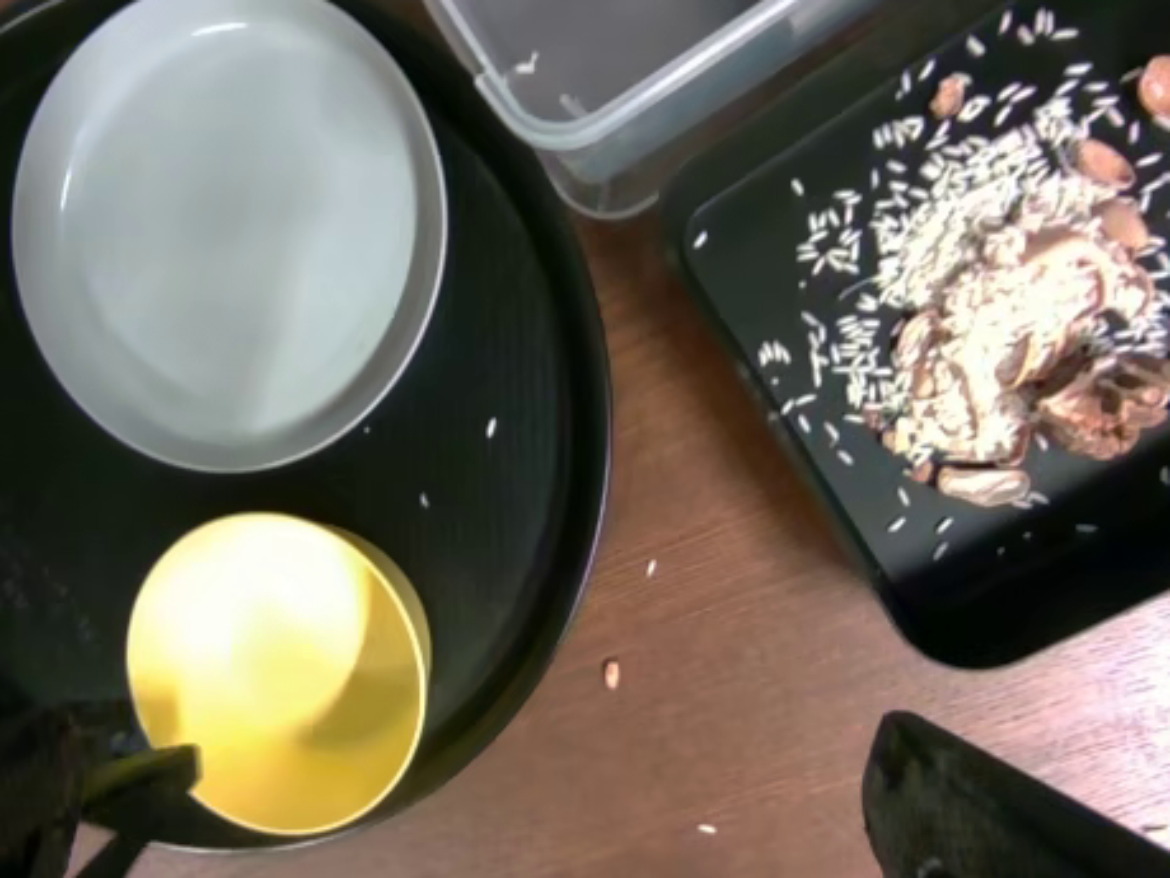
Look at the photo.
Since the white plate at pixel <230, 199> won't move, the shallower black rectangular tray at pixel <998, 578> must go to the left in the image to meet it.
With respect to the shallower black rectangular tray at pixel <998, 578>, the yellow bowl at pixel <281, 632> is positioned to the left in the frame.
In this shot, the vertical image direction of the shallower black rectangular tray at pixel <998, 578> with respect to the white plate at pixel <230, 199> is down.
